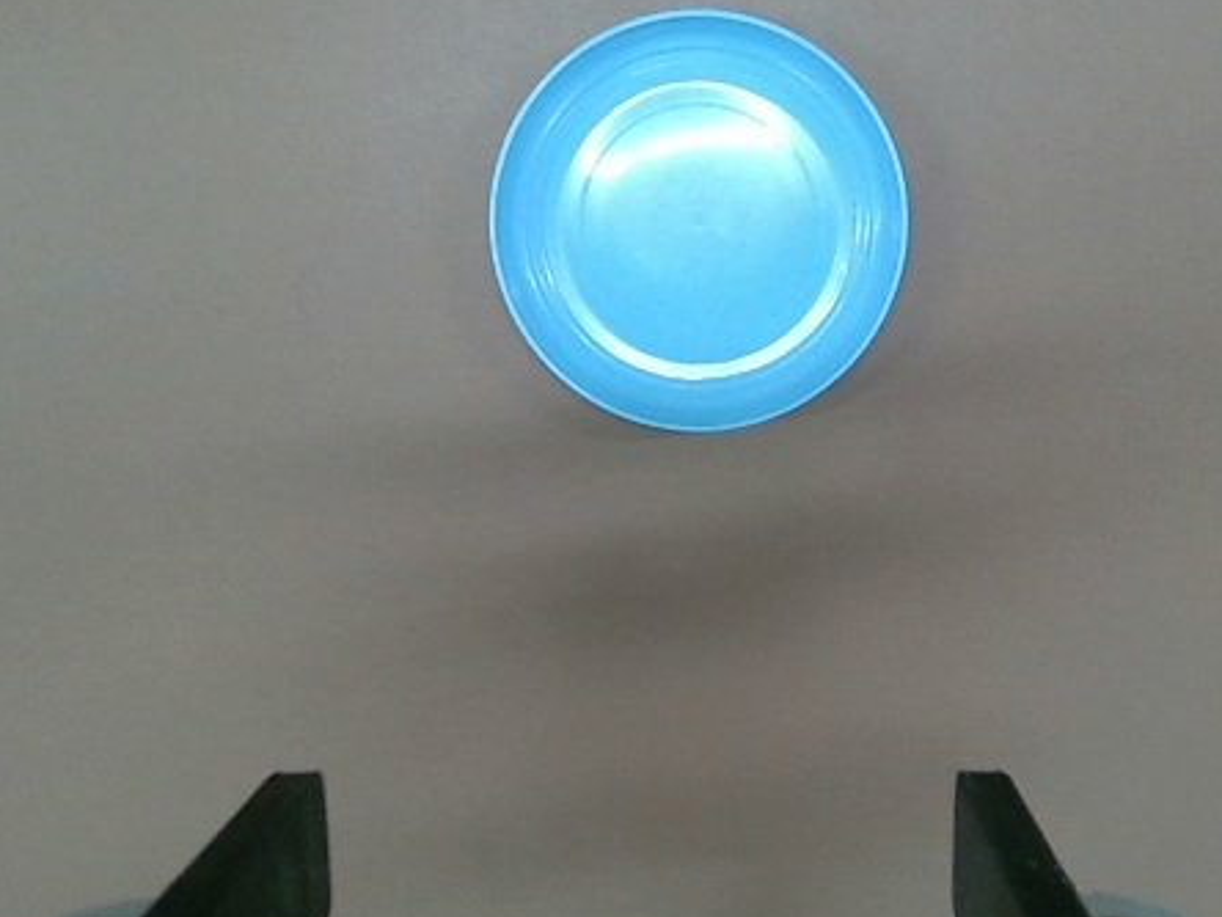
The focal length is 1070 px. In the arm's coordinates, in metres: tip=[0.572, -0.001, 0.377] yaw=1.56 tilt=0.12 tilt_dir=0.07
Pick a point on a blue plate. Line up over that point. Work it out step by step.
Blue plate: pixel (697, 216)
Going straight down, the gripper lands at: (682, 361)
Offset right in the image ≈ 0.010 m
Offset up in the image ≈ 0.071 m
Image right, in the arm's axes = (cos(yaw), sin(yaw)) = (cos(1.56), sin(1.56)) = (0.011, 1.000)
Image up, in the arm's axes = (-sin(yaw), cos(yaw)) = (-1.000, 0.011)
Move = offset right · image right + offset up · image up = 0.010 · (0.011, 1.000) + 0.071 · (-1.000, 0.011) = (-0.071, 0.011) m
New position = tip + move = (0.572, -0.001) + (-0.071, 0.011) = (0.501, 0.010) m
Length of the move = √((-0.071)² + 0.011²) = 0.072 m
Lined up to begin with (within 0.02 m)? 0.072 ≥ 0.02, so no
